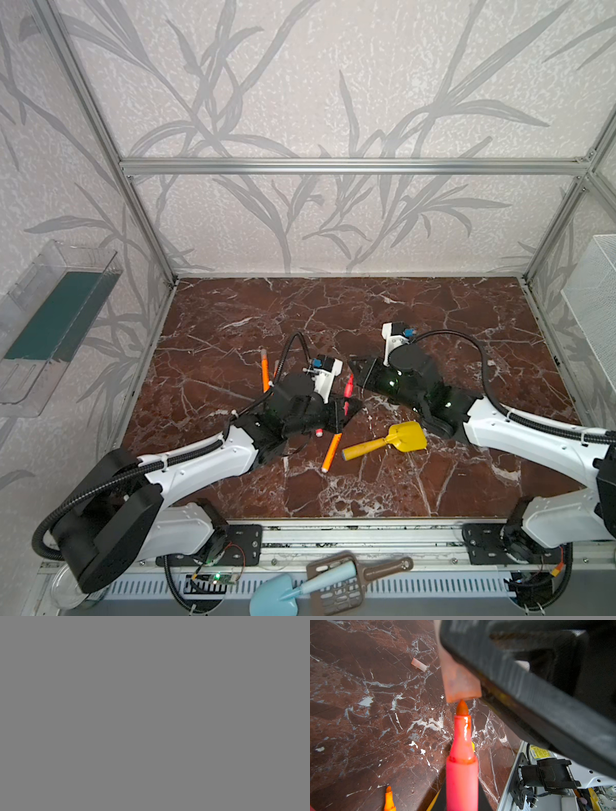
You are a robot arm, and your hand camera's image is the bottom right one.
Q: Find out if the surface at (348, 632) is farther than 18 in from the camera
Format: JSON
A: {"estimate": false}
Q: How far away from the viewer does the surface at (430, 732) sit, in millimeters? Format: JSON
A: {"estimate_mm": 234}
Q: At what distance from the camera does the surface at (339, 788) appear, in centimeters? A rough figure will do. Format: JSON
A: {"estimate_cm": 13}
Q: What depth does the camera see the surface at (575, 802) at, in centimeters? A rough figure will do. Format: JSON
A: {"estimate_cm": 52}
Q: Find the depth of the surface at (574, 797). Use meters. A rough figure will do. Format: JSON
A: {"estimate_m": 0.54}
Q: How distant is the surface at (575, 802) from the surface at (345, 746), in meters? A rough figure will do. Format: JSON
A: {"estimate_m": 0.87}
